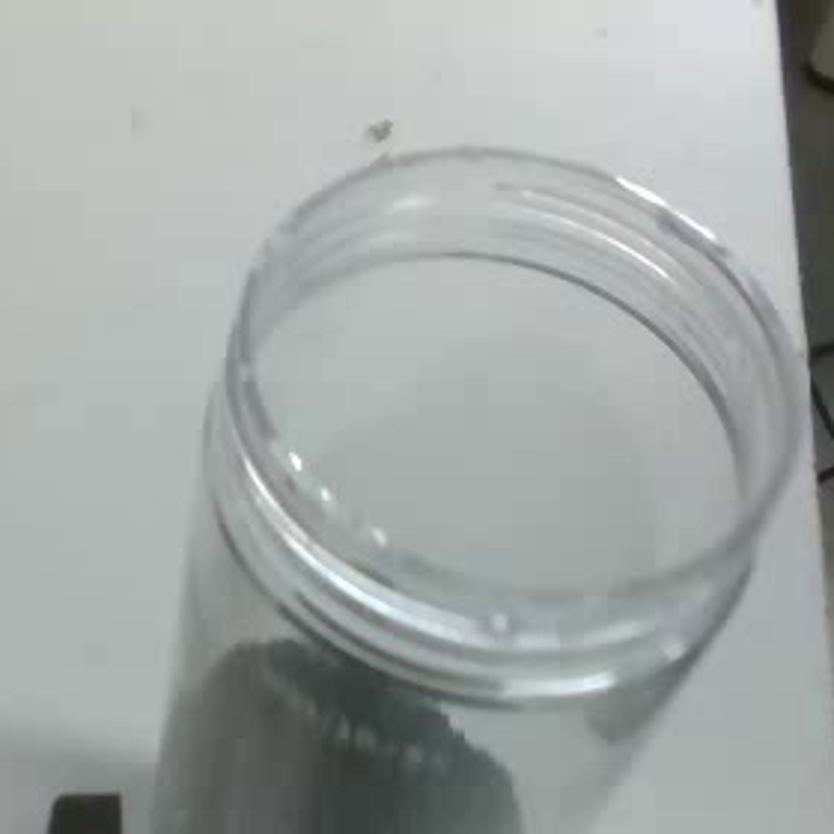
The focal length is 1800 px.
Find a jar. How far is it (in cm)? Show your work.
Position in the image: (507, 406)
Opposite edges: (195, 530), (662, 700)
Apparent span = sqrt((662 - 195)**2 + (700 - 530)**2) = 497 px
True span ~ 5.7 cm
Depth = focal length * true span / apparent span = 1800 * 5.7 / 497 = 20.6 cm
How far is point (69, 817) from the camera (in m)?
0.183
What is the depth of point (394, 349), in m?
0.195
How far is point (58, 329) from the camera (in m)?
0.418
